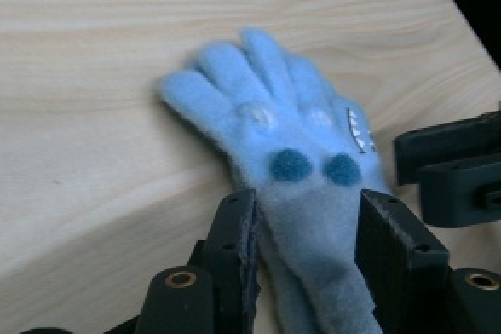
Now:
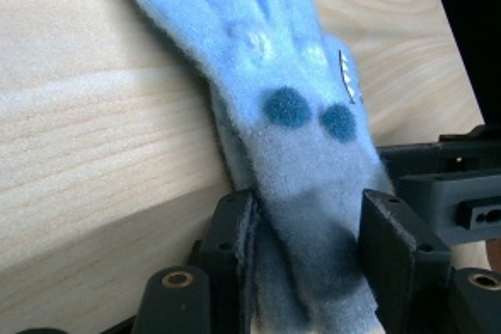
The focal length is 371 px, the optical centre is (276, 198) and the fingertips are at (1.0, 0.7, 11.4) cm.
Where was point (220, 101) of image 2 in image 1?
[235, 168]
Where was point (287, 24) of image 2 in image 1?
[291, 97]
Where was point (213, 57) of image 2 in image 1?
[226, 134]
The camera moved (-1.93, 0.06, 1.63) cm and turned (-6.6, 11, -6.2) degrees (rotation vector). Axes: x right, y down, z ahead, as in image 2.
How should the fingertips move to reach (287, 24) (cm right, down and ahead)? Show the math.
In image 1: (291, 97)
Lens distortion: small
Without the rotation = (291, 97) rotated by (6.6, -11, 6.2) degrees = (232, 47)
Shift in x = 232 − 287 = -55 px
Pixels from centre = 232 − 276 = -44 px
Depth = (focal length × move right − pixels from centre × move ahead) / shift = (371 × (-1.93) − (-44) × 1.63) / (-55) = (-716.03 − (-71.72)) / (-55) = -644.31 / (-55) = 11.7 cm
Right of the camera = (x − centre x) × depth / focal length = (287 − 276) × 11.7 / 371 = 0.3 cm
Down from the camera = (y − centre y) × depth / focal length = (24 − 198) × 11.7 / 371 = -5.5 cm
From the fingertips = (right, down, depth) − fingertips = (0.3, -5.5, 11.7) − (1.0, 0.7, 11.4) = (-0.7, -6.2, 0.3) cm
If I closed now, would that point be between the fingertips? no
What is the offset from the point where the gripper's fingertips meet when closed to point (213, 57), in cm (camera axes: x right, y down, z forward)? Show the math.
In image 1: (226, 134)
Lens distortion: small
Without the rotation = (226, 134) rotated by (6.6, -11, 6.2) degrees = (158, 75)
Shift in x = 158 − 213 = -55 px
Pixels from centre = 158 − 276 = -118 px
Depth = (focal length × move right − pixels from centre × move ahead) / shift = (371 × (-1.93) − (-118) × 1.63) / (-55) = (-716.03 − (-192.34)) / (-55) = -523.69 / (-55) = 9.5 cm
Right of the camera = (x − centre x) × depth / focal length = (213 − 276) × 9.5 / 371 = -1.6 cm
Down from the camera = (y − centre y) × depth / focal length = (57 − 198) × 9.5 / 371 = -3.6 cm
From the fingertips = (right, down, depth) − fingertips = (-1.6, -3.6, 9.5) − (1.0, 0.7, 11.4) = (-2.6, -4.3, -1.9) cm
If I closed now, would that point be between the fingertips? no
